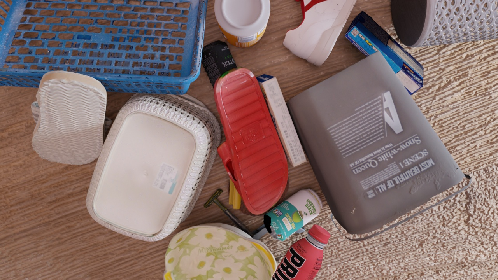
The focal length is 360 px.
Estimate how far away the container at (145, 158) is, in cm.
59.0
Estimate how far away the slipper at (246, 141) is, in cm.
58.9
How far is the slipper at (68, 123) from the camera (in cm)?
54.6
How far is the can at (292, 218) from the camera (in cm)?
63.2
